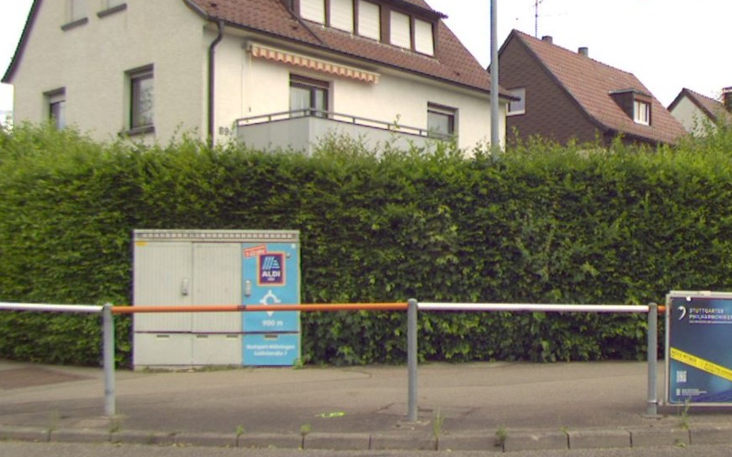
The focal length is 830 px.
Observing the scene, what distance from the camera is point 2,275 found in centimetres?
1146

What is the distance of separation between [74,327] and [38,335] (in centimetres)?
75

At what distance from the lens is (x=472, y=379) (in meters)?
8.68

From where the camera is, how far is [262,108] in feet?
63.1

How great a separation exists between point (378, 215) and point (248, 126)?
8.60 metres

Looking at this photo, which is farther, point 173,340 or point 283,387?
point 173,340

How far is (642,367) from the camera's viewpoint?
30.2 ft

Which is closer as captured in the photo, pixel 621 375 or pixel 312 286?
pixel 621 375

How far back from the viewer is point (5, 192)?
445 inches

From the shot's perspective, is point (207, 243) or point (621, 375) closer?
point (621, 375)

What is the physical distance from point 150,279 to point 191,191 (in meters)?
1.13

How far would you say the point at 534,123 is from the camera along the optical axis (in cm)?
3182

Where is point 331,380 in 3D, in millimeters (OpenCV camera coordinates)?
(-358, 1557, 8872)

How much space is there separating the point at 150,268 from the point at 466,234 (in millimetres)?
3871

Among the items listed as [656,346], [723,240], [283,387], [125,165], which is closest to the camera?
[656,346]

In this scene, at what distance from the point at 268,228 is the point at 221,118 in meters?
8.71

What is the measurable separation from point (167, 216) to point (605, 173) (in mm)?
5433

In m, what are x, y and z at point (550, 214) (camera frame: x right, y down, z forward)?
(2.25, -0.17, 9.92)

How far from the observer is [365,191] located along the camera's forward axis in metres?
10.3

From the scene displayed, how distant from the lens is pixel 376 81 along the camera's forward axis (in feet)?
70.7

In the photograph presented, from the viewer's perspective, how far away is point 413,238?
1023 cm

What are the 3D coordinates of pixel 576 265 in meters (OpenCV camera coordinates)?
(2.63, 0.44, 10.04)

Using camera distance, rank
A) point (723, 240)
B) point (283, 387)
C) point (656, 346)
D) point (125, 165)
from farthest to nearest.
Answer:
point (125, 165) > point (723, 240) > point (283, 387) > point (656, 346)
